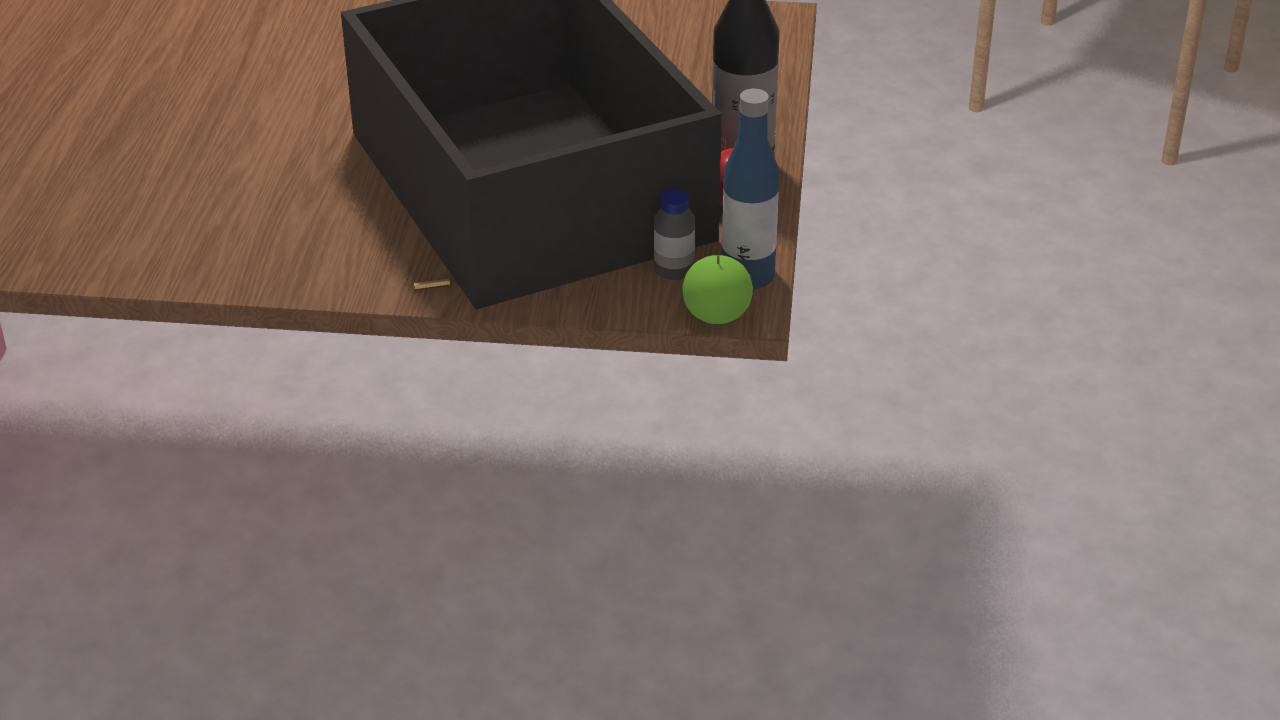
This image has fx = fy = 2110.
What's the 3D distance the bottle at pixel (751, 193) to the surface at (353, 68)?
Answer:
It comes to 0.55m.
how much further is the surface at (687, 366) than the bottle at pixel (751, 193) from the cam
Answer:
The gap is 1.14m.
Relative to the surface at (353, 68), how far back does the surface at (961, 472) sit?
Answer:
Estimated 0.69m.
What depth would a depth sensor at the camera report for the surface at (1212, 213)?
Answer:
Somewhere near 3.74m.
